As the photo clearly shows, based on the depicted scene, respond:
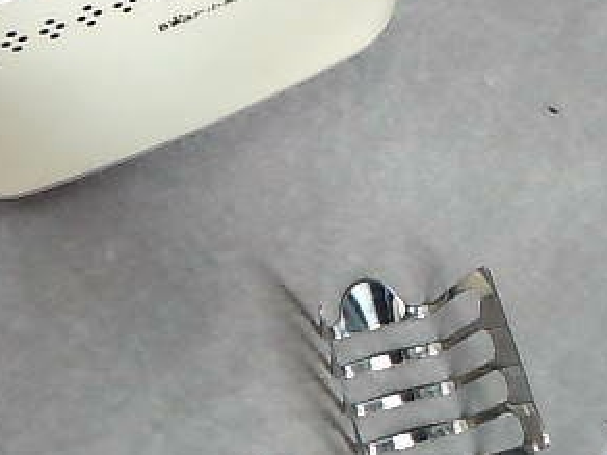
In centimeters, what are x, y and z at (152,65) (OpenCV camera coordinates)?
(-6.0, -6.4, 37.6)

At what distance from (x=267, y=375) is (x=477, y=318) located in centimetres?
10.3

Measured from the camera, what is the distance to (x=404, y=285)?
1.500ft

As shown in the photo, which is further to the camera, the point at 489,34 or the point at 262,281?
the point at 489,34

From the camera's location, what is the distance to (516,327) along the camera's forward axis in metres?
0.455

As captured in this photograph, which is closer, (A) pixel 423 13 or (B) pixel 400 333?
(B) pixel 400 333

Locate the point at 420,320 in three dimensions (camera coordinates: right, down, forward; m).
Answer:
(0.056, 0.045, 0.450)

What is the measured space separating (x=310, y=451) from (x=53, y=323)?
0.135 metres

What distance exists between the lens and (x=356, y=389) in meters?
0.437

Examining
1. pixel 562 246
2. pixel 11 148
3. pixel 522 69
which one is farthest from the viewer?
pixel 522 69

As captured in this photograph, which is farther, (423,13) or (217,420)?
(423,13)

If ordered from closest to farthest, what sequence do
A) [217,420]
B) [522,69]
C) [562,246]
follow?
[217,420]
[562,246]
[522,69]

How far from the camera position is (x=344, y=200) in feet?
1.540

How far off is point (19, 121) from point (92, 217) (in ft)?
0.302

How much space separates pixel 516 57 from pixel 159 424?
263 mm

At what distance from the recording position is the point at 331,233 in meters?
0.463

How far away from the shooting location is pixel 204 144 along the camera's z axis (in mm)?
473

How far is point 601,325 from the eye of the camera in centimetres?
46.0

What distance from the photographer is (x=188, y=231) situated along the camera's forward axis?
457 millimetres

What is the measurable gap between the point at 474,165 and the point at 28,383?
9.54 inches

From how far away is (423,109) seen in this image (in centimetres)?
49.0

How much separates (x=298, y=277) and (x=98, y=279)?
0.095 meters

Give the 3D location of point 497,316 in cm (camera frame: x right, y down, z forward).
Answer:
(8.2, 3.8, 40.0)
